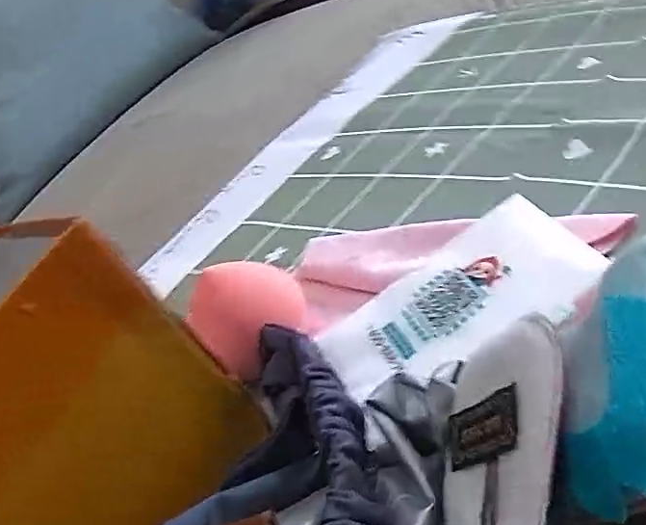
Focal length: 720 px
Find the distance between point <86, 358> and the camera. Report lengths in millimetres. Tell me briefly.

Roughly 220 millimetres from the viewpoint.

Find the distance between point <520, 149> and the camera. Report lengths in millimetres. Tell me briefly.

Roughly 339 millimetres from the viewpoint.

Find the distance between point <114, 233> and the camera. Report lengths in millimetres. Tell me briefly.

Roughly 624 millimetres from the viewpoint.

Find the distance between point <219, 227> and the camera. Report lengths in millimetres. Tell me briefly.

Roughly 480 millimetres from the viewpoint.

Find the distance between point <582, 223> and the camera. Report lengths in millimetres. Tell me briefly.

Roughly 260 millimetres from the viewpoint.

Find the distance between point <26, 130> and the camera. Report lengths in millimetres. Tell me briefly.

Roughly 979 millimetres from the viewpoint.

